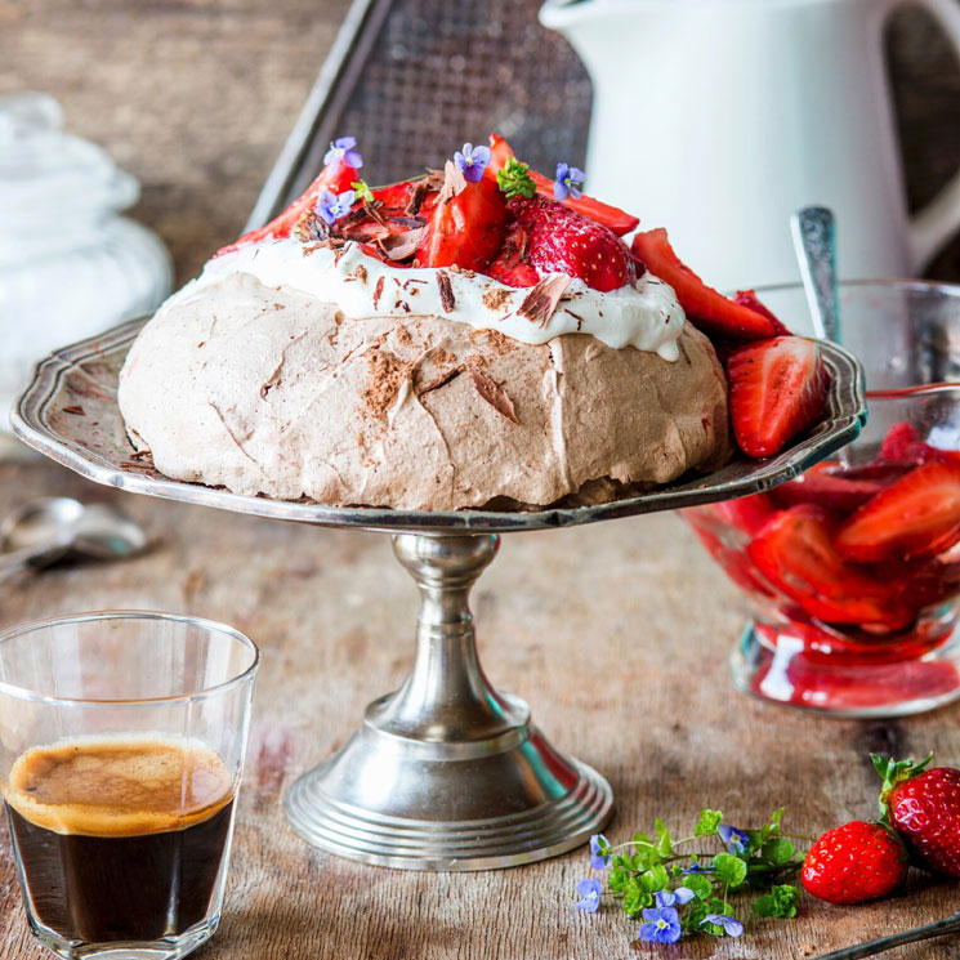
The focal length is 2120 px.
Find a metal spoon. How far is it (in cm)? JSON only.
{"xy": [818, 267], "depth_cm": 79.6}
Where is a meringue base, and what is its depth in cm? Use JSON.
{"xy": [412, 407], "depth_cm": 62.2}
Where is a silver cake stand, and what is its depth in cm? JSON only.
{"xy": [443, 710], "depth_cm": 71.4}
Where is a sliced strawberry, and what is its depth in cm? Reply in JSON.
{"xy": [820, 571], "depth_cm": 75.4}
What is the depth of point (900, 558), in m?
0.75
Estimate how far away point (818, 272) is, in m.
0.80
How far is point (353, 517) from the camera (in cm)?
59.7
